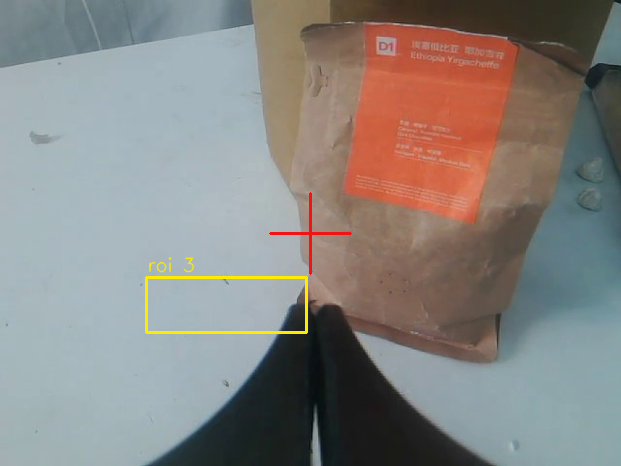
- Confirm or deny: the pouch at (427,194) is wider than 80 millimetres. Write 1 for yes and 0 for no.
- 1
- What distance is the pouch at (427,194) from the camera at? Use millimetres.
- Roughly 248 millimetres.
